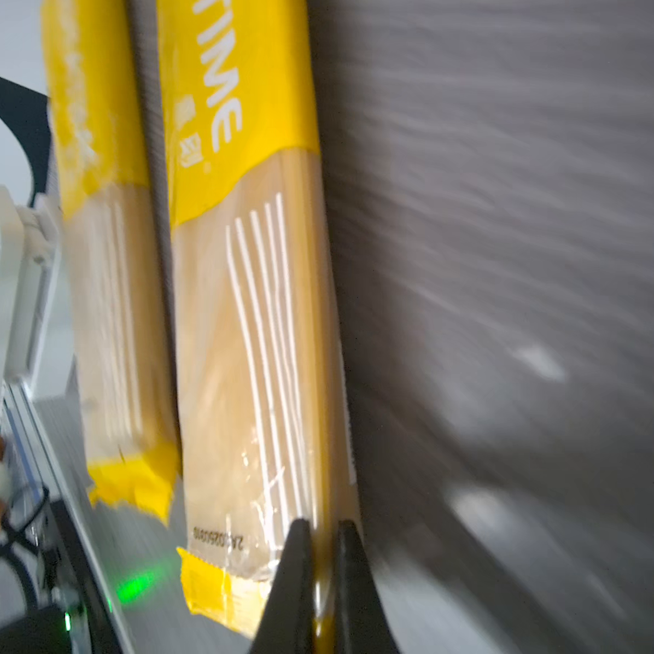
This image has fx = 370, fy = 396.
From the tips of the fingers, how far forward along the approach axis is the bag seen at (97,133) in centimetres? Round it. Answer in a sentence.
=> In the gripper's forward direction, the gap from the tips to the bag seen at (97,133) measures 16 cm.
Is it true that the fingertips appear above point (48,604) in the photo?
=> Yes.
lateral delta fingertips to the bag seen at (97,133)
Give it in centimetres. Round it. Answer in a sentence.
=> The sideways correction needed to align the end effector with the bag seen at (97,133) is 12 cm left.
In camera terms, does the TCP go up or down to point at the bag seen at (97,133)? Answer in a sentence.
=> Pointing the TCP at the bag seen at (97,133) means moving it in the image up.
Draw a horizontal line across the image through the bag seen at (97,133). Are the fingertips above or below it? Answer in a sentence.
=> The fingertips appear below the bag seen at (97,133) in the image.
